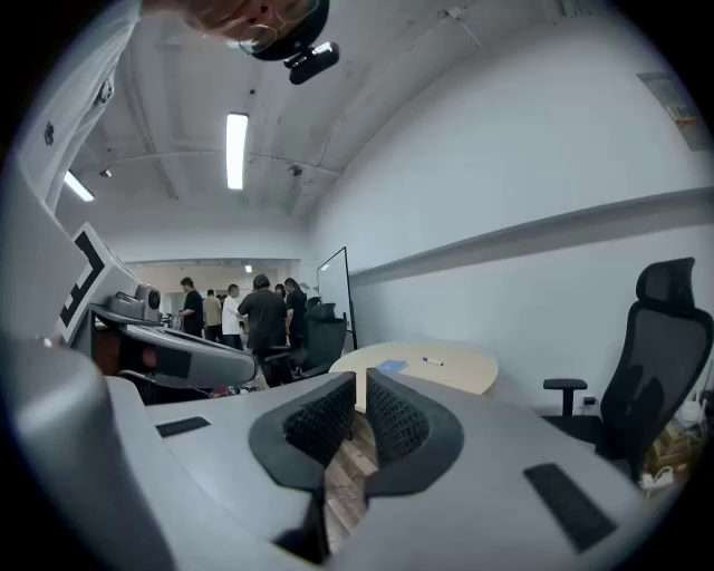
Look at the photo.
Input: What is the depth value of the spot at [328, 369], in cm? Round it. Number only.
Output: 116
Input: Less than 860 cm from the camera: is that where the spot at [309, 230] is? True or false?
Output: true
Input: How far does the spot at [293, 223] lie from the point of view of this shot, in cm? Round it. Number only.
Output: 384
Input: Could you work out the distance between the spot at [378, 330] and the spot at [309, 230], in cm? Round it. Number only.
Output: 311
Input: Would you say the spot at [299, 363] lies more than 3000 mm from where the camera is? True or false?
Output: false
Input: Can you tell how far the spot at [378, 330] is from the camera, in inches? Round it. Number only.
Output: 85
